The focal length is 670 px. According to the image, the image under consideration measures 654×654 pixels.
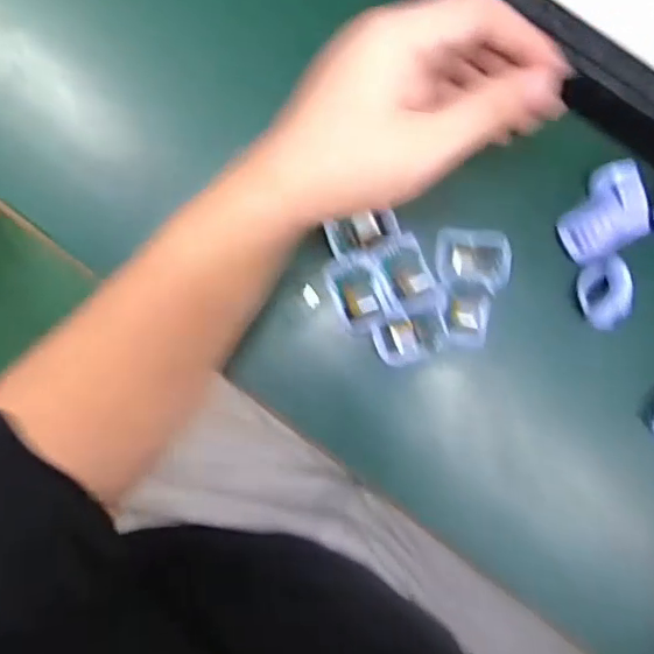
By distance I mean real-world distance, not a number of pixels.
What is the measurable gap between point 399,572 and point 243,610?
0.137 meters

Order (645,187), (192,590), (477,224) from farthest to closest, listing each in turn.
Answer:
(477,224)
(192,590)
(645,187)

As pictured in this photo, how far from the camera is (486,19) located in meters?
0.285

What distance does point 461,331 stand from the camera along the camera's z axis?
1.305 ft

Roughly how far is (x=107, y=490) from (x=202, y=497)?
5.01 inches

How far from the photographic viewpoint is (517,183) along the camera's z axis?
47.6 cm

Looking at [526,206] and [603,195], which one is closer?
[603,195]

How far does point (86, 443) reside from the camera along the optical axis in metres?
0.359

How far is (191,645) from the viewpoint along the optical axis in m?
0.435

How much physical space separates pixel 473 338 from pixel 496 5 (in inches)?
7.41

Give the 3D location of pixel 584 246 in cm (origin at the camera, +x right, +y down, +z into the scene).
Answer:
(15.4, -4.8, 38.8)

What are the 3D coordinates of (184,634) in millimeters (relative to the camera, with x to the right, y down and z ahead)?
(-89, 193, 434)

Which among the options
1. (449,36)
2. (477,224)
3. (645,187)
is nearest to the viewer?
(449,36)

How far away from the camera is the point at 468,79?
0.319 metres

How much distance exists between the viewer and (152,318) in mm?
334

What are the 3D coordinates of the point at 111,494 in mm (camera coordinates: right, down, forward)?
(-120, 93, 383)

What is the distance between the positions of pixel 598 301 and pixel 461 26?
19.4 cm

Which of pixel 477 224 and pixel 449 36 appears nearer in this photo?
pixel 449 36

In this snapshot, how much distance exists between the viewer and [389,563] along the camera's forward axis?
533mm

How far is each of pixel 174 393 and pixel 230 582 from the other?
159mm

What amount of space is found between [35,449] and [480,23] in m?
0.298

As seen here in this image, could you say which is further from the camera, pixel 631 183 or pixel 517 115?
pixel 631 183

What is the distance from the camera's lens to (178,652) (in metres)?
0.429
